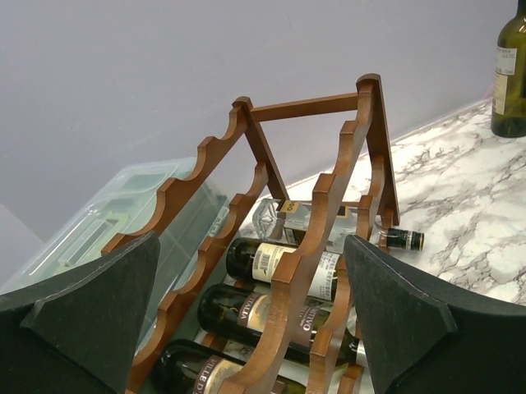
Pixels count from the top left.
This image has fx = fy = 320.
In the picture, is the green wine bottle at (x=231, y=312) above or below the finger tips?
The green wine bottle at (x=231, y=312) appears below the finger tips in the picture.

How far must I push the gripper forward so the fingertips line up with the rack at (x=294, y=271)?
Roughly 26 millimetres.

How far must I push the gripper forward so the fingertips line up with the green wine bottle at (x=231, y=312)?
Roughly 82 millimetres.

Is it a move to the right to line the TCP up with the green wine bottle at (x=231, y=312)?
no

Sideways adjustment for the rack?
From here, 27 millimetres to the right.

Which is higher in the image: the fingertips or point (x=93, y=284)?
In the image, the fingertips appear higher than point (x=93, y=284).

